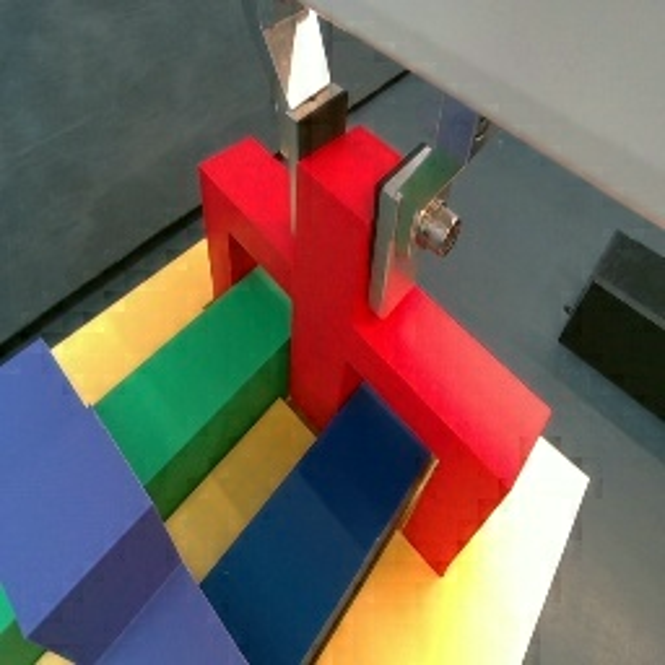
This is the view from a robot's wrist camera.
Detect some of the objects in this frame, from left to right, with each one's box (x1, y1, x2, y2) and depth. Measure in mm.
- blue block: [0, 343, 179, 665]; 93 mm
- yellow board: [55, 242, 213, 403]; 211 mm
- green block: [96, 270, 291, 520]; 163 mm
- blue block: [99, 566, 247, 665]; 115 mm
- yellow board: [166, 400, 314, 582]; 183 mm
- blue block: [203, 387, 431, 665]; 134 mm
- yellow board: [320, 439, 587, 665]; 163 mm

